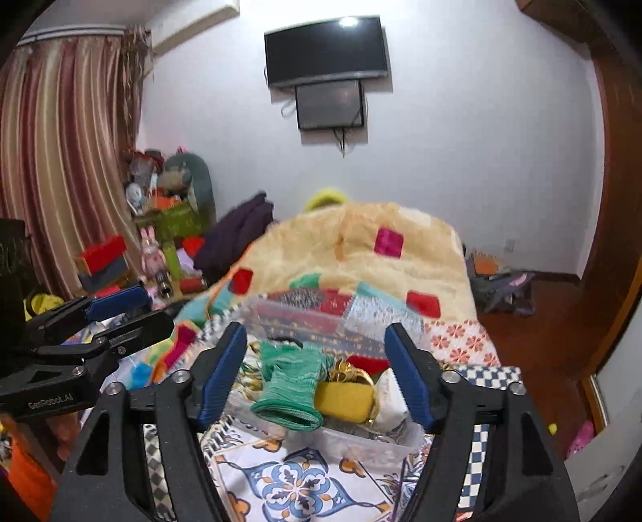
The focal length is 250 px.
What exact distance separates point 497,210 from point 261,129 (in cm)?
164.2

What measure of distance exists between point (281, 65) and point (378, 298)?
1466mm

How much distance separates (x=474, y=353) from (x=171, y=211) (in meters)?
1.744

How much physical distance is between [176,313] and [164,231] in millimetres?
998

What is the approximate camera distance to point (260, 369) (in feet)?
0.816

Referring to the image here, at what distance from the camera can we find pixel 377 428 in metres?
0.216

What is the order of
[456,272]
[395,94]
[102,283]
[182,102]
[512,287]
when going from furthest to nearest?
[182,102] > [395,94] > [512,287] > [102,283] > [456,272]

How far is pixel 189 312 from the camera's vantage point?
2.127ft

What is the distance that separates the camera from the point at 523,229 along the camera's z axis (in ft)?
4.081

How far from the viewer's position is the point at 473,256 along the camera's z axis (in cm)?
129.5

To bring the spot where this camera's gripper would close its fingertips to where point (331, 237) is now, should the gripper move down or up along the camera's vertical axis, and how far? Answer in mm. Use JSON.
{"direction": "up", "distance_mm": 126}

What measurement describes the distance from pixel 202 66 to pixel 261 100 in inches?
25.66

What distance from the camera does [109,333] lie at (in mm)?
99

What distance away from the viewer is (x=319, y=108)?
1227 millimetres

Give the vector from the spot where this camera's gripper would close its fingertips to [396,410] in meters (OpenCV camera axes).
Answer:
(0.074, 0.095, 0.059)

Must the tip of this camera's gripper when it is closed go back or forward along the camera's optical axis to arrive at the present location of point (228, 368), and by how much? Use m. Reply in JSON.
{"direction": "back", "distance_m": 0.038}

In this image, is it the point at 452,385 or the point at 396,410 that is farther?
the point at 396,410

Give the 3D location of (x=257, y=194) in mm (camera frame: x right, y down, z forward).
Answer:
(-260, -330, 1101)

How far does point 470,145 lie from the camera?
3.738 feet

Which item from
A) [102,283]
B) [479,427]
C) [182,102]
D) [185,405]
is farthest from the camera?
[182,102]

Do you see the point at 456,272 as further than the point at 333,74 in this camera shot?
No

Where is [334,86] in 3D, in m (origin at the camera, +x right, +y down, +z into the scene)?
(0.119, -1.020, 1.142)

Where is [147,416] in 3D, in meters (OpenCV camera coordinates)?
(-0.059, 0.053, 0.060)

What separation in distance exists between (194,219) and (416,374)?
1.856 meters

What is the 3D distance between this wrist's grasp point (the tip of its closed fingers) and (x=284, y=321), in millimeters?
263

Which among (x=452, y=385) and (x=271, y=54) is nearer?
(x=452, y=385)

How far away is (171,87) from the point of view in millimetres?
1389
